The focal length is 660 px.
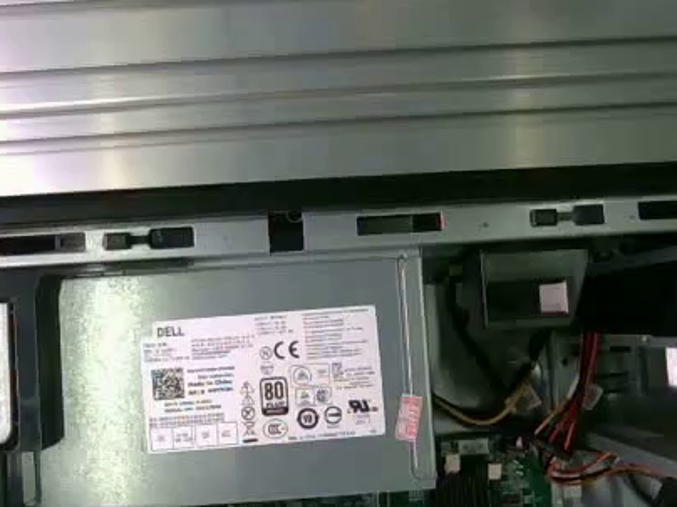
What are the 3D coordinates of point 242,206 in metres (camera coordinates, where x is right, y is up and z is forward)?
(-0.030, 0.014, 0.207)

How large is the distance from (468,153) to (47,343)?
268 mm

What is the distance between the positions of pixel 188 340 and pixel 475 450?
0.204m

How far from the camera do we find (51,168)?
371mm

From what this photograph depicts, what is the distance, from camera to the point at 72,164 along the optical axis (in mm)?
373

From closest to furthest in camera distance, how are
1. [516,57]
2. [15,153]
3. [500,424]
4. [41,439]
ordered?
[41,439], [500,424], [15,153], [516,57]

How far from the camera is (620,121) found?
40.5cm

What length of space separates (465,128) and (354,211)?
0.206 meters

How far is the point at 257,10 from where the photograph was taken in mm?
392

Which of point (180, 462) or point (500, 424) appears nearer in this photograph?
point (180, 462)

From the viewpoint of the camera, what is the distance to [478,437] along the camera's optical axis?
360 mm

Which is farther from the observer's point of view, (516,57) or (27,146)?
(516,57)

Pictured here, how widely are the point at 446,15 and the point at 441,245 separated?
232mm

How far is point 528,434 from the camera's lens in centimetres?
33.1

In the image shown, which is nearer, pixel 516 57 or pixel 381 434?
pixel 381 434

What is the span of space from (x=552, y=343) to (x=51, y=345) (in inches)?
10.30

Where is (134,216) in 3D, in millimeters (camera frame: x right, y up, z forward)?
(-63, 11, 204)

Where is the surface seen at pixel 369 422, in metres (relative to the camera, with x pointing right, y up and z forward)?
(0.010, -0.055, 0.214)

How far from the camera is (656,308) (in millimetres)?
284

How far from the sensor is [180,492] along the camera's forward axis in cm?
20.7

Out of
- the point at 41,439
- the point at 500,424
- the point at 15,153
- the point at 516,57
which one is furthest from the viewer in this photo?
the point at 516,57

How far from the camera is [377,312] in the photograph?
218 millimetres

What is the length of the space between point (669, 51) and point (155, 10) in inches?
12.02
